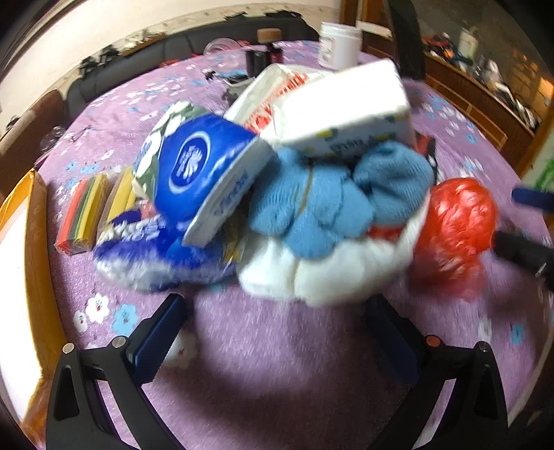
I need to know if the blue tissue pack at [204, 169] is closer than 4 centimetres to the camera. Yes or no?
No.
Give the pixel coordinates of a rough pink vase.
No rough pink vase in this image.
What distance separates the blue microfibre cloth at [332, 204] from the camera (centimetres)? Just the number.
8.4
what is distance between point [307, 264] and point [309, 405]
In centimetres, please. Just the number.
7.5
